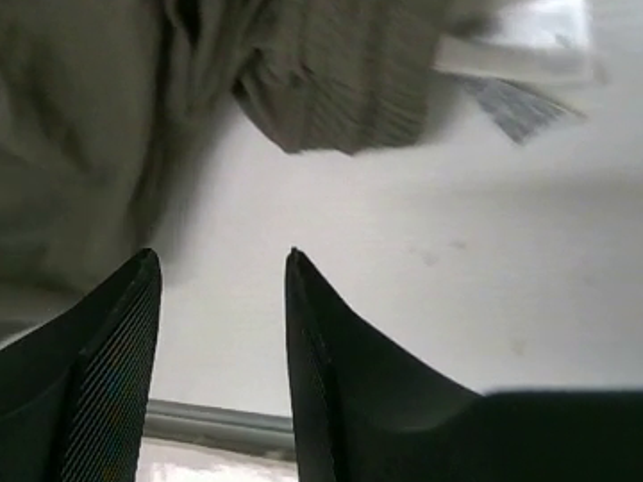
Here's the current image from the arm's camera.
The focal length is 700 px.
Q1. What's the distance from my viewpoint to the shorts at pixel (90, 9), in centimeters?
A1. I'd say 25.5 centimeters.

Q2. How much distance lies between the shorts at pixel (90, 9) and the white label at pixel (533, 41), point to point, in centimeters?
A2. They're about 16.5 centimeters apart.

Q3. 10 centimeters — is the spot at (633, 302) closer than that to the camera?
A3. nope

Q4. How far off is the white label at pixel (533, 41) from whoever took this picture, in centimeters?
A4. Somewhere near 25.2 centimeters.

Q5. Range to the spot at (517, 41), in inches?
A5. Approximately 10.0 inches.

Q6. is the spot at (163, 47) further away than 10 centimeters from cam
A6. yep

